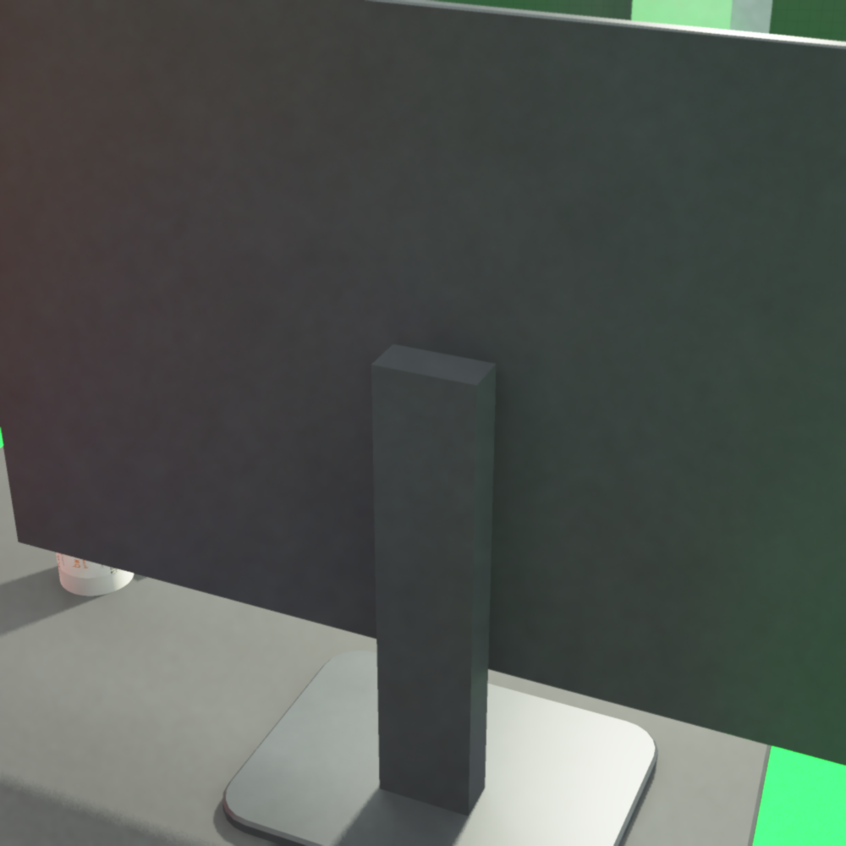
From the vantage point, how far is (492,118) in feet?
2.17

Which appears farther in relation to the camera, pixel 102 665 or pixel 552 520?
pixel 102 665

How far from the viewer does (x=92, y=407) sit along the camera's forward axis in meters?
0.84

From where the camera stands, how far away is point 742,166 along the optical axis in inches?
24.62

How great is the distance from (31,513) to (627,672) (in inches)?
14.83

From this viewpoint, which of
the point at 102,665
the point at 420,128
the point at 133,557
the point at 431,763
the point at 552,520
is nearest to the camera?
the point at 420,128

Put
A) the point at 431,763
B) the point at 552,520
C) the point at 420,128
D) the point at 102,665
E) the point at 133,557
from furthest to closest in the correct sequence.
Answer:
the point at 102,665, the point at 133,557, the point at 431,763, the point at 552,520, the point at 420,128

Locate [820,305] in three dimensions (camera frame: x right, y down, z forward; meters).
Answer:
(0.171, -0.051, 0.639)

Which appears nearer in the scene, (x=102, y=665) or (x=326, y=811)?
(x=326, y=811)

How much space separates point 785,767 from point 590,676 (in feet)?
3.73

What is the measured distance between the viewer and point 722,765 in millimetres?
877

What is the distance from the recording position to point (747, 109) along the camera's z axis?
61.4 centimetres

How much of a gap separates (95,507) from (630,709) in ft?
1.15

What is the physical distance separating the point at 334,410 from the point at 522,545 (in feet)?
0.39

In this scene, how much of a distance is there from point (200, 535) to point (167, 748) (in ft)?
0.46

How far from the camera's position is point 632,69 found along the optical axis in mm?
626

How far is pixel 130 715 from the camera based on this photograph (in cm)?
91.7

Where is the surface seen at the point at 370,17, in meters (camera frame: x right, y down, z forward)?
(-0.024, -0.182, 0.665)

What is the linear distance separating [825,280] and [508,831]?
0.36m

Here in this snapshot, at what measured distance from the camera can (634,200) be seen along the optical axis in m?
0.65

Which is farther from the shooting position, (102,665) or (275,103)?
(102,665)

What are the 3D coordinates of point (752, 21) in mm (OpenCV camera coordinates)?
(690, -841, 3100)

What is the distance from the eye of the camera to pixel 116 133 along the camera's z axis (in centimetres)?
75.0
